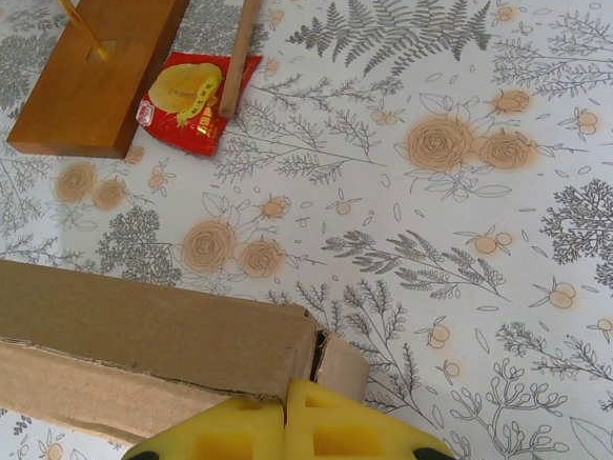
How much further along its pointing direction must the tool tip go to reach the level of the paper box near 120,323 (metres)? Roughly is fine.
Roughly 0.02 metres
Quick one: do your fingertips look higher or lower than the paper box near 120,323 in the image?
Lower
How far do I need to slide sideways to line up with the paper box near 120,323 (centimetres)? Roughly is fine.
4 centimetres left
